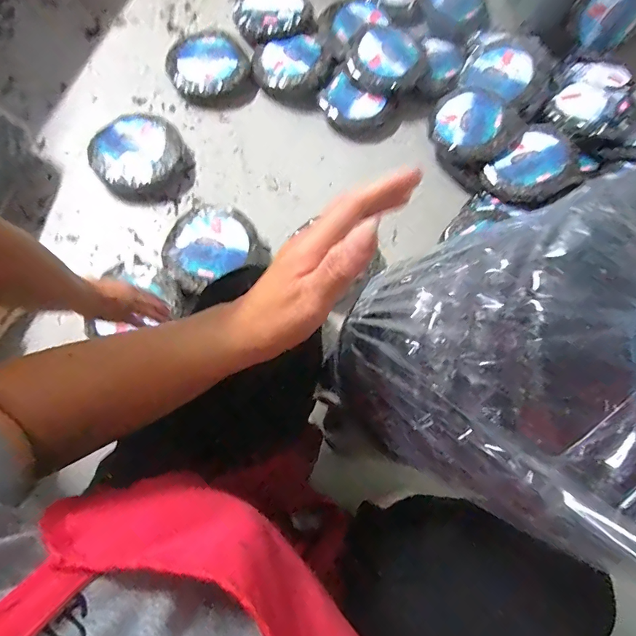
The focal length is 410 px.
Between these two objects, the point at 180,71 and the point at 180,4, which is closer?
the point at 180,71

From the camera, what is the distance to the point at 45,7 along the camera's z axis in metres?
1.195

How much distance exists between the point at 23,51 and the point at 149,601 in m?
1.531

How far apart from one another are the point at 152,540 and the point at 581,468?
0.709 feet

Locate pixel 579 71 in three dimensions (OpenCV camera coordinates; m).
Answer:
(0.720, -0.678, 1.139)

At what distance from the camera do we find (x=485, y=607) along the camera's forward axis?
432 millimetres

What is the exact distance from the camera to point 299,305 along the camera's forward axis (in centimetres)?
27.8

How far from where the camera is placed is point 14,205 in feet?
3.133

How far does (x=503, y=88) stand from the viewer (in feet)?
3.424

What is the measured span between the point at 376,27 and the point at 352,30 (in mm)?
70

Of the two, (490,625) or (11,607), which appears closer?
(11,607)

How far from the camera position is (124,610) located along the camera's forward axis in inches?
7.57

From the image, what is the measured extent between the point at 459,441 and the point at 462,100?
3.329ft

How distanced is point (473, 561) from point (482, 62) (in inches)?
45.07

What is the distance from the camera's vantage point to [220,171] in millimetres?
1049

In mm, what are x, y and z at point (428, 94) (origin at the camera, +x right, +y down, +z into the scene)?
(298, -599, 1110)

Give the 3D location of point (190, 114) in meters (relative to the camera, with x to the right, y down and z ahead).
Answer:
(-0.332, -0.529, 1.076)

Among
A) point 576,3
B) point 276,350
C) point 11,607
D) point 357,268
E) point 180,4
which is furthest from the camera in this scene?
point 180,4

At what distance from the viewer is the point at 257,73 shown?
3.568 ft

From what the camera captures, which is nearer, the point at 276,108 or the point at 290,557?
the point at 290,557

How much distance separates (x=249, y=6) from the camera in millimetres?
1130

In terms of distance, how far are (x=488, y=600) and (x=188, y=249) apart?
0.802 metres

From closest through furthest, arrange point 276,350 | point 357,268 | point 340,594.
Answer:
1. point 357,268
2. point 276,350
3. point 340,594
